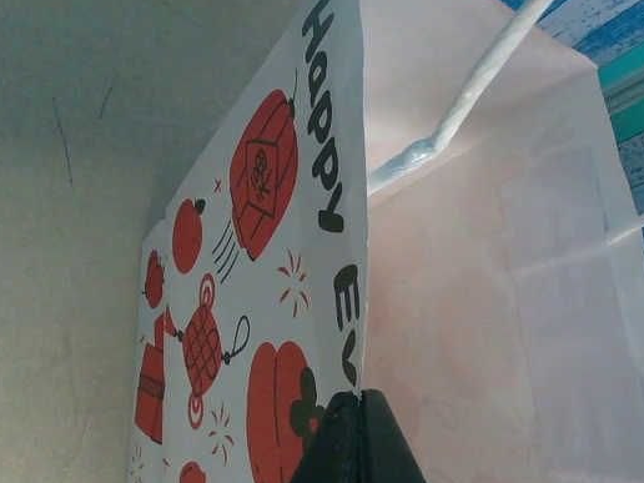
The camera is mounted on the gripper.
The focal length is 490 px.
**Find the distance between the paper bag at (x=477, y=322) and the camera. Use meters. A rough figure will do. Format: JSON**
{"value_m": 0.21}

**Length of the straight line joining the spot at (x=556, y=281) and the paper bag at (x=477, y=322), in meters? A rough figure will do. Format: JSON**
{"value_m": 0.04}

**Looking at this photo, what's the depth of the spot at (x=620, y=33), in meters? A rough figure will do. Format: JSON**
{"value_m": 0.64}

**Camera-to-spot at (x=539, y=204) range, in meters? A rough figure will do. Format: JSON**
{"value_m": 0.19}

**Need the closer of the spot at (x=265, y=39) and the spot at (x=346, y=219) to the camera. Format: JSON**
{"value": "spot at (x=346, y=219)"}

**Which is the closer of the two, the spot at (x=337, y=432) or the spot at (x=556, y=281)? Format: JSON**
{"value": "spot at (x=337, y=432)"}

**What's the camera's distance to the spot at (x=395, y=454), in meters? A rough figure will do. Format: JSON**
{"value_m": 0.07}

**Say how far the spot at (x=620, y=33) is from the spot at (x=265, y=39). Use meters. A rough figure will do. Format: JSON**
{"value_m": 0.51}

